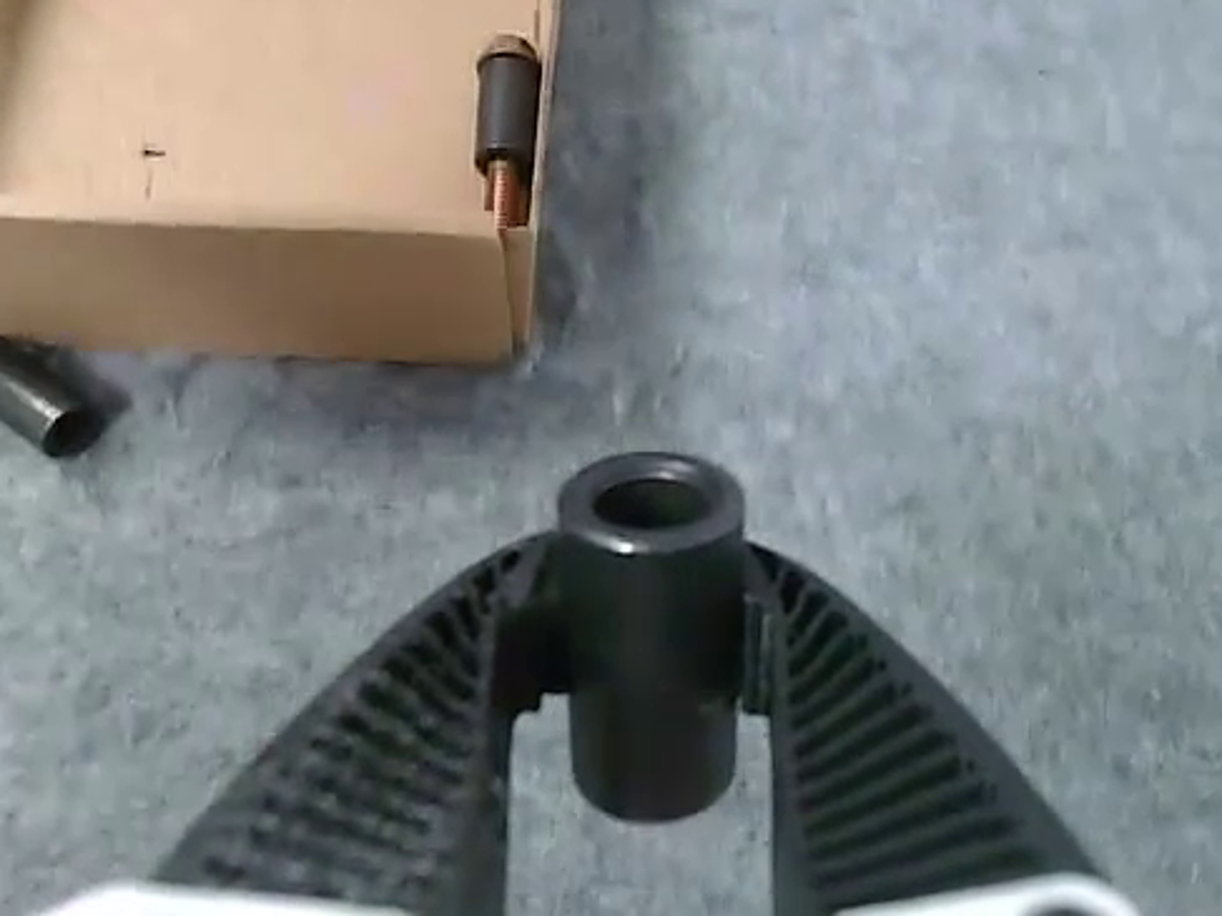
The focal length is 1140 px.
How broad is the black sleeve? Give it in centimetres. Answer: roughly 1.9 cm
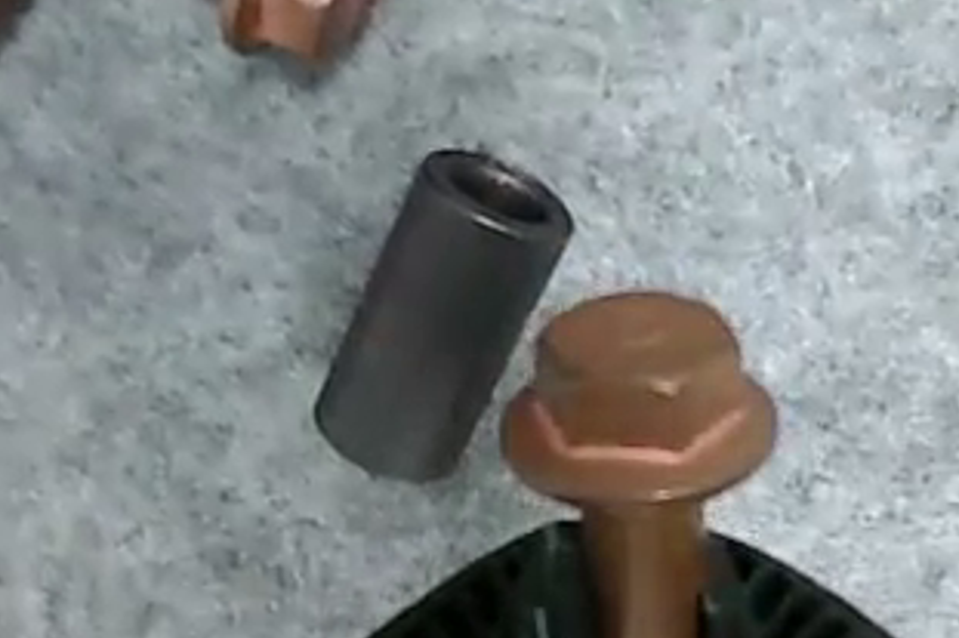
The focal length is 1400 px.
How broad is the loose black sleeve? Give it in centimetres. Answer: roughly 1.8 cm
